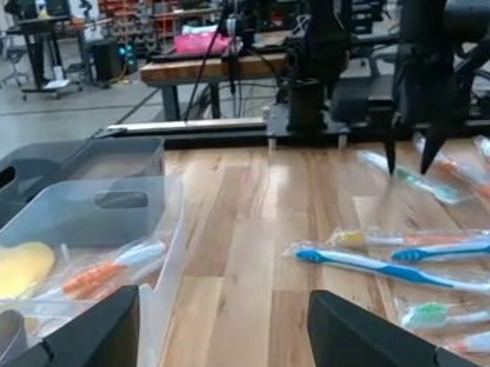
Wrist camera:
Q: What's the distance from my viewpoint to the green toothbrush at (x=434, y=315)? Give it in centimetres. Leave out the unit.
A: 32.0
Q: Relative to my fingertips, how far to the side is the green toothbrush at (x=434, y=315)? Give it in centimetres.
A: 16.7 to the right
